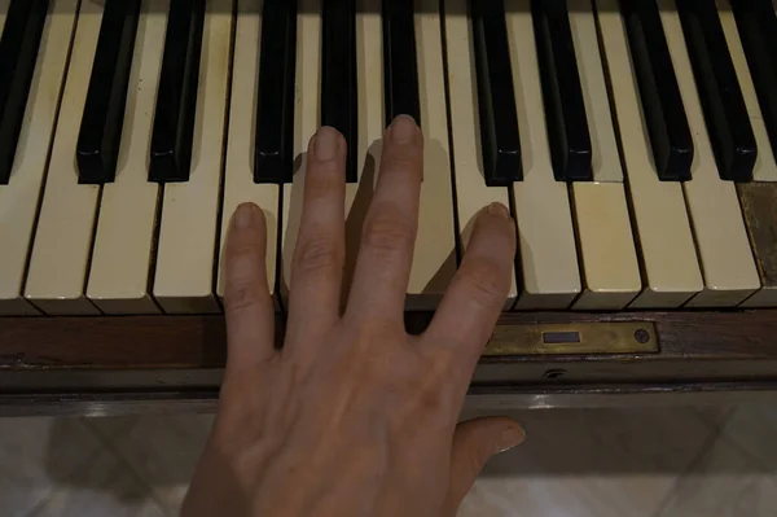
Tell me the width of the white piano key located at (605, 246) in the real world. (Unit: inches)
0.8 in
